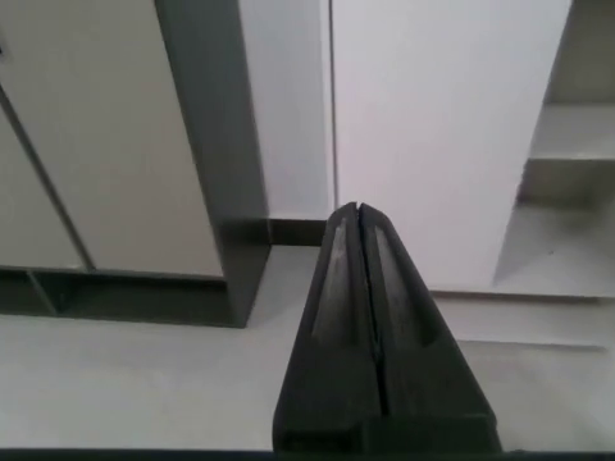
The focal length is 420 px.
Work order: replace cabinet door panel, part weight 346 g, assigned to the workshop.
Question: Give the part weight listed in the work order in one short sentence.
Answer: The listed part weight is 346 g.

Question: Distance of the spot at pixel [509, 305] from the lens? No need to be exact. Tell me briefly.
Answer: In camera coordinates, the spot at pixel [509, 305] has a depth of 66 cm.

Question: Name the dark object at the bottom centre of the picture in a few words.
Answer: A black two-fingered gripper.

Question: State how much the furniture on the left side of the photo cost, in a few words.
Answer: Can't tell from the photo.

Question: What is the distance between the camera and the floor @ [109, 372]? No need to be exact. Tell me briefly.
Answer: The floor @ [109, 372] has a depth from the camera of 66 cm.

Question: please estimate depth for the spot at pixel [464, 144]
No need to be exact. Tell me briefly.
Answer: The spot at pixel [464, 144] is at a depth of 45 cm.

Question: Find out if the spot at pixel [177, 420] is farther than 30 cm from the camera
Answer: yes

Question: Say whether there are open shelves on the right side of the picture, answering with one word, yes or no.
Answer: Yes

